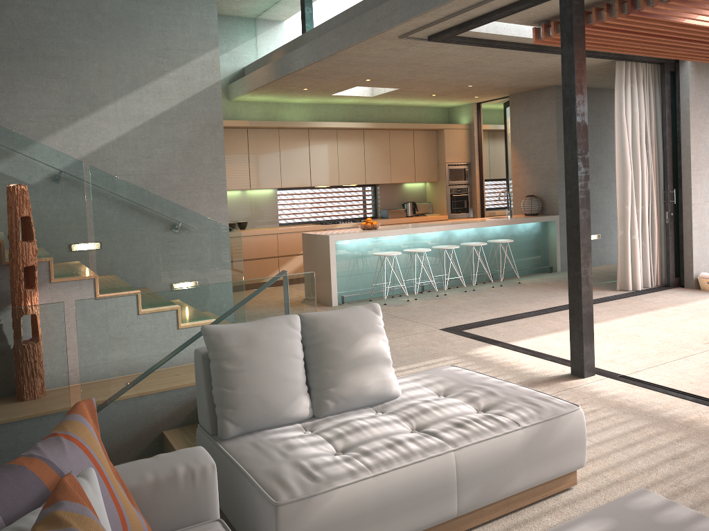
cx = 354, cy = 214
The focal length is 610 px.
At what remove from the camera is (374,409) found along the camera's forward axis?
302cm

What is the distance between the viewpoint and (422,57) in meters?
7.05

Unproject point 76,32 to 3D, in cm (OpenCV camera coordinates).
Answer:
(-280, -183, 617)

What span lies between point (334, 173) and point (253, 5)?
2.92 meters

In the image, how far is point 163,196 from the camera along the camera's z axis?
662 cm

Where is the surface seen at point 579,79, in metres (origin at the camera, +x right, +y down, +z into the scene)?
(1.63, -0.97, 4.43)

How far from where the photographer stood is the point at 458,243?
29.2 feet

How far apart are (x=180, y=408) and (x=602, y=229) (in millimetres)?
8608

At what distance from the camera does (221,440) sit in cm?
270

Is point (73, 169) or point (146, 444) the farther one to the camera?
point (73, 169)

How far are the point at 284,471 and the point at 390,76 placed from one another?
656 centimetres

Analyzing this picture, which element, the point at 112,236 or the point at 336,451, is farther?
the point at 112,236

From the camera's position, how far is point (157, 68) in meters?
6.57

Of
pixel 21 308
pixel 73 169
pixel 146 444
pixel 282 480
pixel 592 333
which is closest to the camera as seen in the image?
pixel 282 480

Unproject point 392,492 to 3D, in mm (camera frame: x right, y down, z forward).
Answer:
(144, 1061, 2330)

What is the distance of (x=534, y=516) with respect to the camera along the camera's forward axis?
2677 millimetres

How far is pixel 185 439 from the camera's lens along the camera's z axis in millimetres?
3327

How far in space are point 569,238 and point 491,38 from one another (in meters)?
2.66

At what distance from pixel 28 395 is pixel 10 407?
0.09m

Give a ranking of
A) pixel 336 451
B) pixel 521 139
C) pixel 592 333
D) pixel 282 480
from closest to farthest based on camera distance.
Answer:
pixel 282 480, pixel 336 451, pixel 592 333, pixel 521 139

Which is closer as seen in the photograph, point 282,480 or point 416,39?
point 282,480

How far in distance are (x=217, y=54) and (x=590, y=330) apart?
485cm

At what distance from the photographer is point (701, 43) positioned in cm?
611
